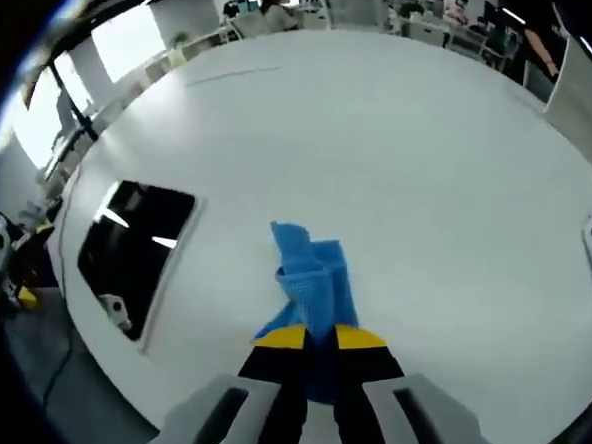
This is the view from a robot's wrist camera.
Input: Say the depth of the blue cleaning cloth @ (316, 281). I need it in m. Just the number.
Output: 0.096
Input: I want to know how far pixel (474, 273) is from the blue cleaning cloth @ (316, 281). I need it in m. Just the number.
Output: 0.140
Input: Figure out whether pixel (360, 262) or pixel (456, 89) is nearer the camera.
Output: pixel (360, 262)
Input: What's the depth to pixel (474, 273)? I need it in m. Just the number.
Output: 0.124
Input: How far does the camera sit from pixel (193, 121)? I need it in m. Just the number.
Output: 0.296
